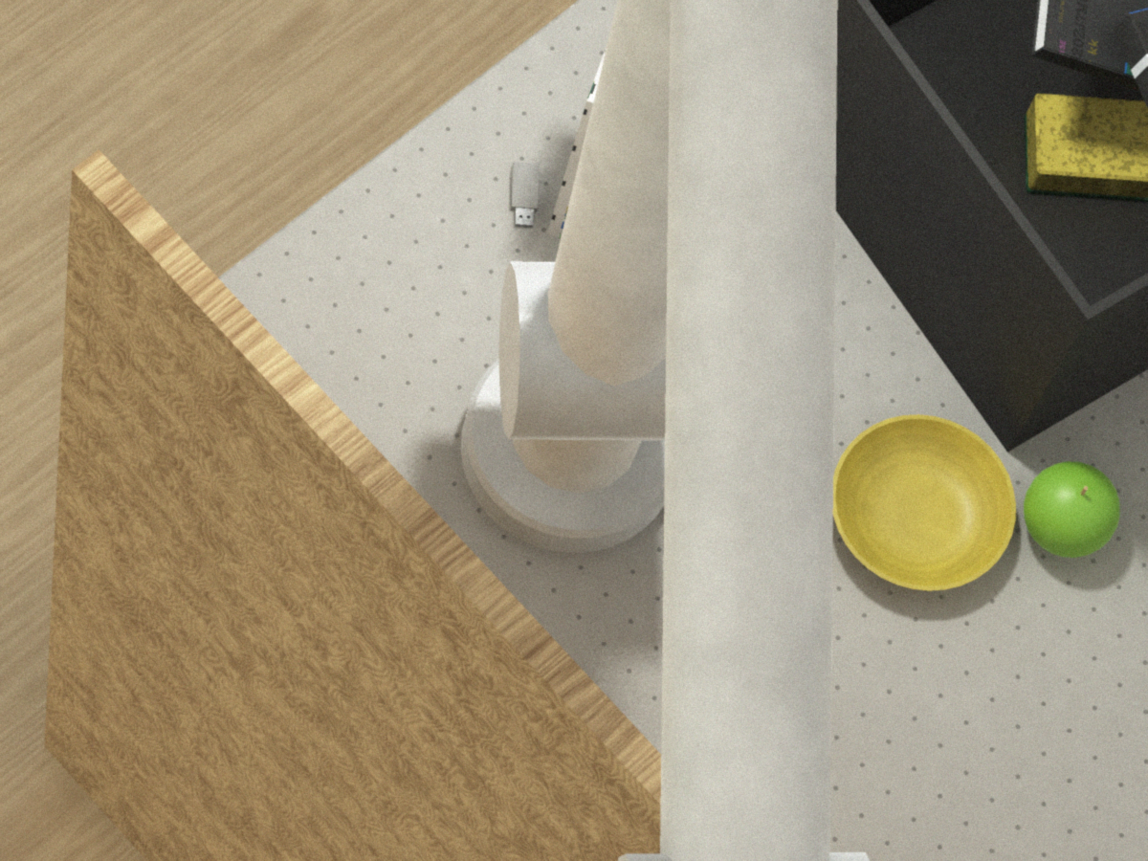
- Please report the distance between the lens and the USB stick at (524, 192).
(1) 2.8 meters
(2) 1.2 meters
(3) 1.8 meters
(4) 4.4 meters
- (1) 2.8 meters
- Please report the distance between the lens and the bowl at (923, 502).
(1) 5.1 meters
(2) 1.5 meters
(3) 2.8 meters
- (3) 2.8 meters
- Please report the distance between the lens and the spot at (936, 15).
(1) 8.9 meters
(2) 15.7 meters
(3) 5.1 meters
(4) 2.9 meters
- (4) 2.9 meters
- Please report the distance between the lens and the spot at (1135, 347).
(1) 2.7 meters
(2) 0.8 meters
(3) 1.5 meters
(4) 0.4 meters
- (1) 2.7 meters
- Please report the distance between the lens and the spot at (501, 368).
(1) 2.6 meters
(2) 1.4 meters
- (1) 2.6 meters
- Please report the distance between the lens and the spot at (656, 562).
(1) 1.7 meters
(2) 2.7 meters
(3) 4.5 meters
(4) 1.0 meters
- (2) 2.7 meters
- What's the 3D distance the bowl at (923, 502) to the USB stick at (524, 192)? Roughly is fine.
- 0.3 meters
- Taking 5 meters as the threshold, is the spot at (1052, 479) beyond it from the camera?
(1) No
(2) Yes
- (1) No
